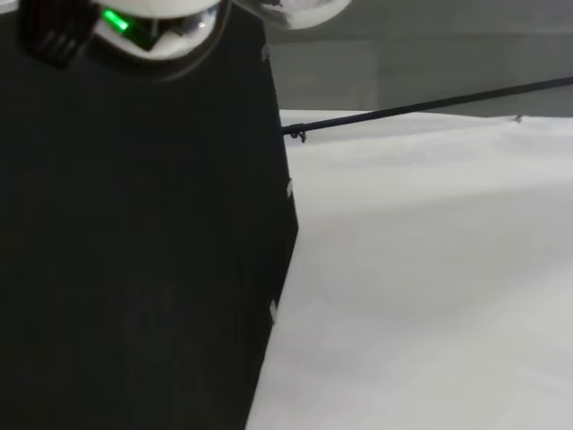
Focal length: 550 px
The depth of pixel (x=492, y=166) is 48.9 inches.
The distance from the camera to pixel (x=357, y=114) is 54.9 inches.
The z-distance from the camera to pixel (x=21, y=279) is 14.8 inches.
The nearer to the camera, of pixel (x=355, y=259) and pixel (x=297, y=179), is pixel (x=355, y=259).
